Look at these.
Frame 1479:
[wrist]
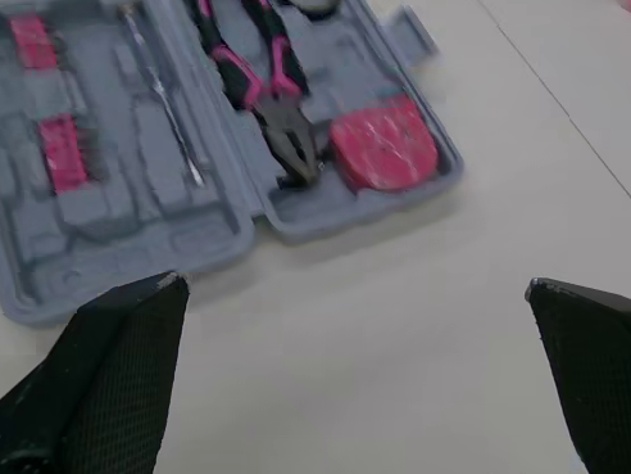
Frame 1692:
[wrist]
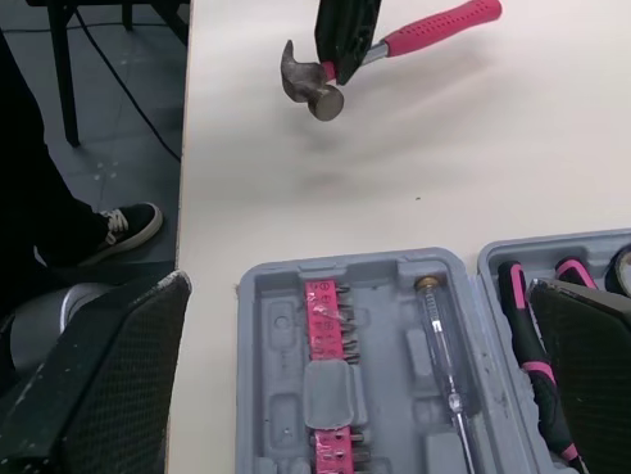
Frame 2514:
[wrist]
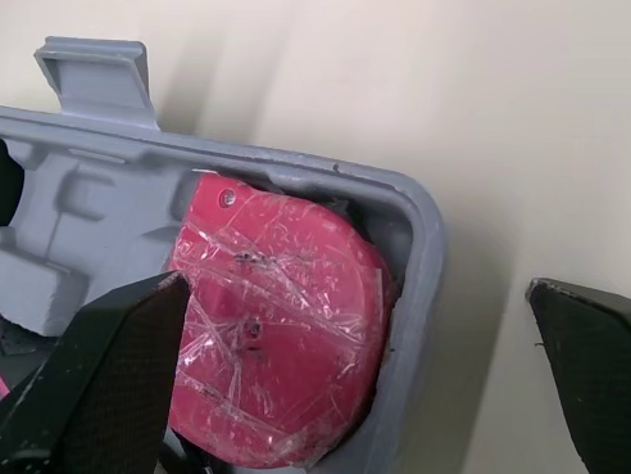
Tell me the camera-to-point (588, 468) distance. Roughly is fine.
8 cm

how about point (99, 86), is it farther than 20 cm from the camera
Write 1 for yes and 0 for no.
0

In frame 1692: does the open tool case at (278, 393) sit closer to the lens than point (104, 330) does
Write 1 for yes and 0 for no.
0

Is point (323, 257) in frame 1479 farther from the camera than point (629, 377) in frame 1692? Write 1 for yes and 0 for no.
1

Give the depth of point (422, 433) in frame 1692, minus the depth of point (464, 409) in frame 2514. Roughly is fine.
12 cm

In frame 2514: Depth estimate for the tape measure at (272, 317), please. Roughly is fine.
11 cm

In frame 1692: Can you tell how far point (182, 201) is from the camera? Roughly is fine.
33 cm

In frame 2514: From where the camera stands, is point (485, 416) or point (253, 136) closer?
point (485, 416)

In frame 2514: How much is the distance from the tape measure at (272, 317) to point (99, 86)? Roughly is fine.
8 cm

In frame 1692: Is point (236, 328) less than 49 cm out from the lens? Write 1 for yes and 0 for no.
1

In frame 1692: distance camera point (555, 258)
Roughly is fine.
27 cm

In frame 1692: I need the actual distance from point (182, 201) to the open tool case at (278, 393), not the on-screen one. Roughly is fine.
15 cm

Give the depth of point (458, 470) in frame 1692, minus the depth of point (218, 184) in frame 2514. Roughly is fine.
8 cm

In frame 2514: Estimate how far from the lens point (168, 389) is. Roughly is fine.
9 cm

